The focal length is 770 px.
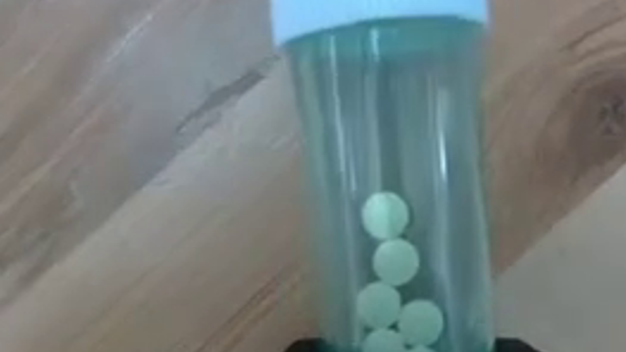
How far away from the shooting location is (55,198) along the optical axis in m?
0.113

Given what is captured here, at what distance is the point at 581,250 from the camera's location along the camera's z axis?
11.1 cm

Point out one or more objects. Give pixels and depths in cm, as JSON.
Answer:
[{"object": "teal bottle", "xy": [393, 239], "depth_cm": 9.4}]

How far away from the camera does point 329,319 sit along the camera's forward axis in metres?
0.099

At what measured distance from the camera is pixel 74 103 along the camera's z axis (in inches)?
4.45

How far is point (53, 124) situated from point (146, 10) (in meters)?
0.021

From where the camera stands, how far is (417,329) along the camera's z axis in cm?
9.3

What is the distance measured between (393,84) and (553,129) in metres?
0.032

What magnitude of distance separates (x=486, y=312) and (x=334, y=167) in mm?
27

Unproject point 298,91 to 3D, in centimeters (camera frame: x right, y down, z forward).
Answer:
(-0.2, -1.1, 10.0)

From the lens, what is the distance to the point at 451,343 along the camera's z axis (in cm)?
9.3

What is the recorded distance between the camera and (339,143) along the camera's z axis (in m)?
0.095

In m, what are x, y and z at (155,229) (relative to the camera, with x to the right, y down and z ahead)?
(-0.023, 0.008, 0.112)

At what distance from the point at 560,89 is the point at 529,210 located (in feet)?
0.059

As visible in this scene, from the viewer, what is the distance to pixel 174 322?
111 mm
